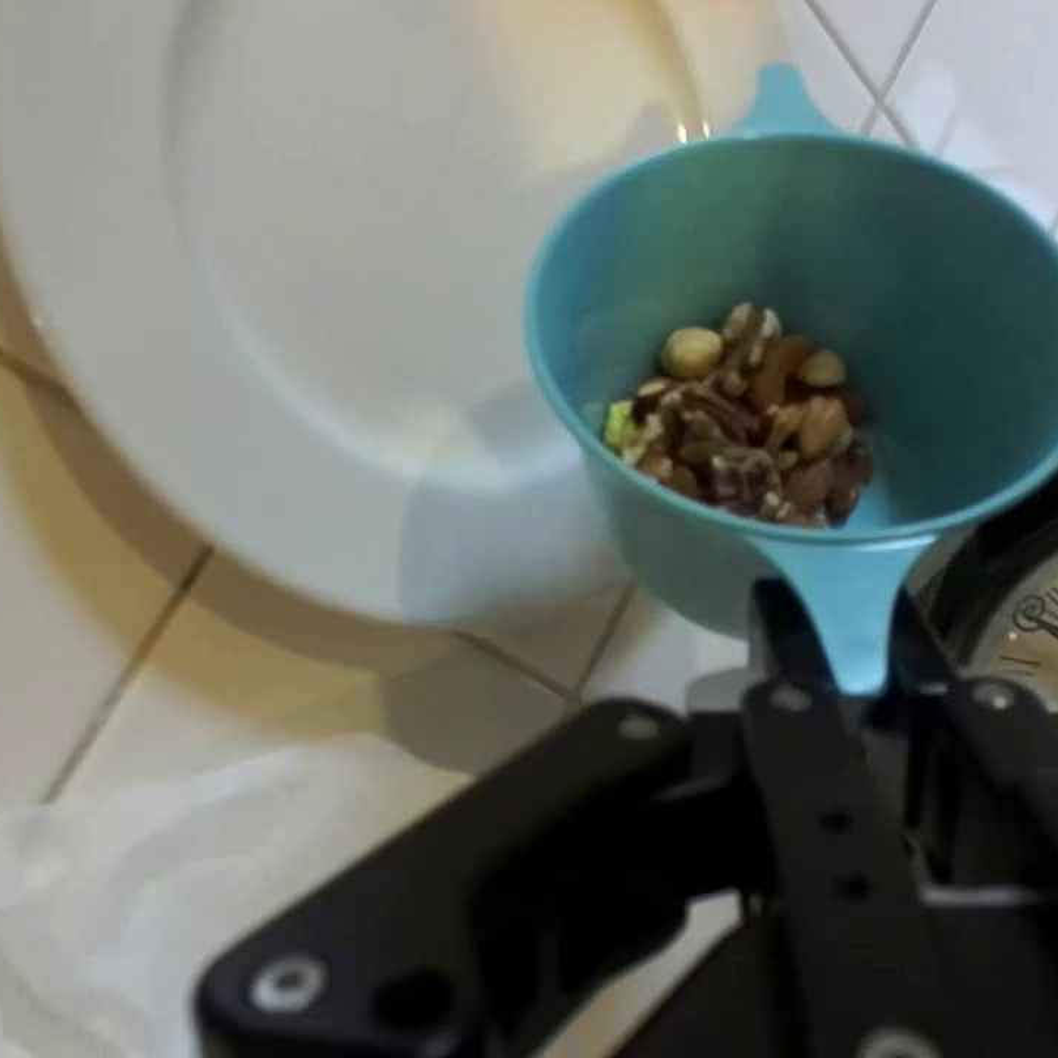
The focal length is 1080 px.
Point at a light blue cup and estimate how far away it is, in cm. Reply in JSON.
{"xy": [797, 218], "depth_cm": 21.1}
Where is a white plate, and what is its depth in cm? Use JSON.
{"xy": [288, 171], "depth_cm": 24.0}
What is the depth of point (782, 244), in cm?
21.6
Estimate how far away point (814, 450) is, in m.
0.222
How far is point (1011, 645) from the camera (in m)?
0.345
